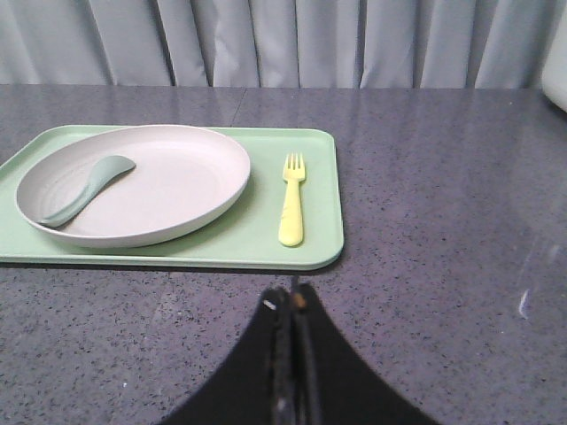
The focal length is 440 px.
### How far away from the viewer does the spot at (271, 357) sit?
8.0 centimetres

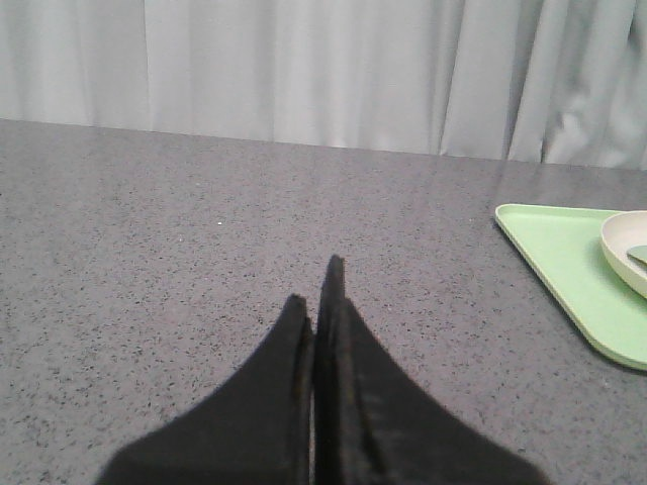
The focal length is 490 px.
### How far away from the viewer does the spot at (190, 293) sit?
40.2 centimetres

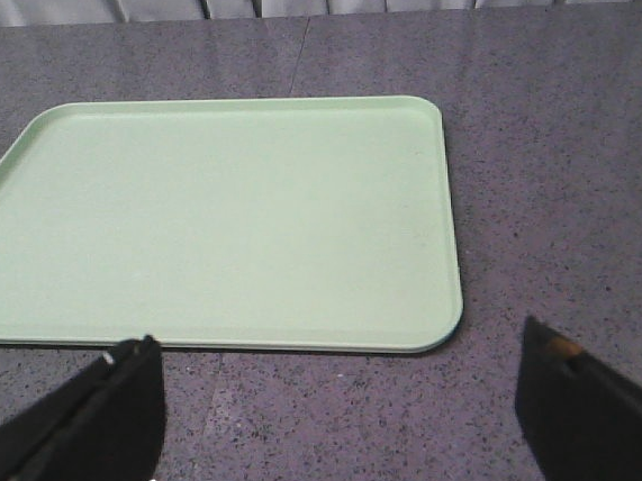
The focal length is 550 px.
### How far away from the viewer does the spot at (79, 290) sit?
38.2 centimetres

